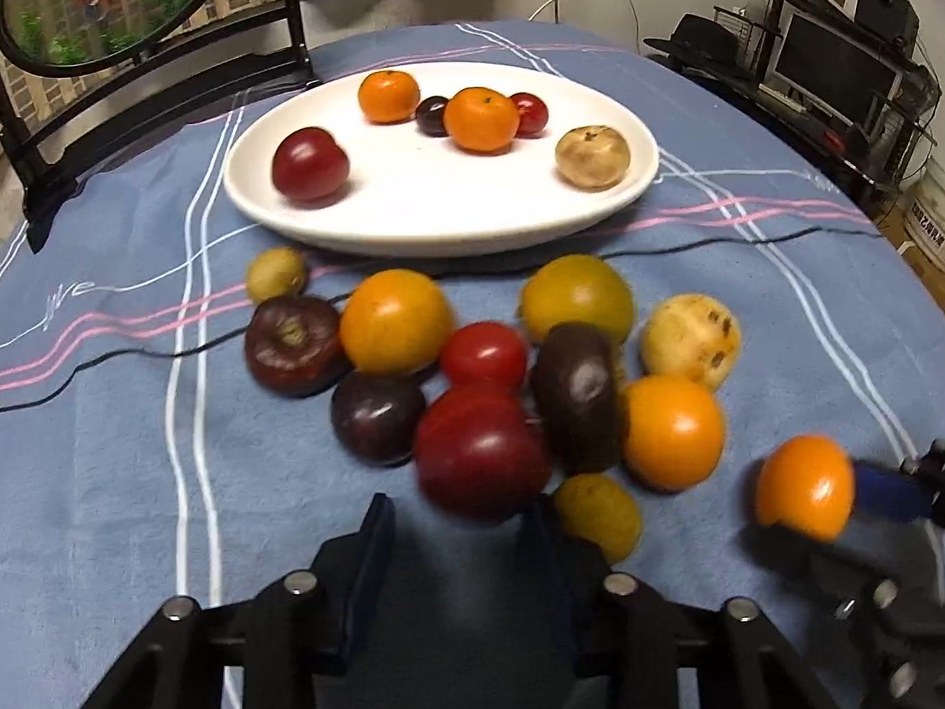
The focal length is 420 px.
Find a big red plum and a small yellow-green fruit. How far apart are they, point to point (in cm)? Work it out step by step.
Big red plum: pixel (480, 452), depth ≈ 10.0 cm
Small yellow-green fruit: pixel (597, 517), depth ≈ 10.5 cm
Gap in the image plane ≈ 3.7 cm
Depth gap = 10.5 − 10.0 = 0.5 cm
Total distance = √(gap in the image plane² + depth gap²) = √(3.7² + 0.5²) = 3.7 cm
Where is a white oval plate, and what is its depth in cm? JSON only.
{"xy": [432, 214], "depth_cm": 19.4}
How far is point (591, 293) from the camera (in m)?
0.131
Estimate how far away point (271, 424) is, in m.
0.143
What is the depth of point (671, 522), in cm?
12.0
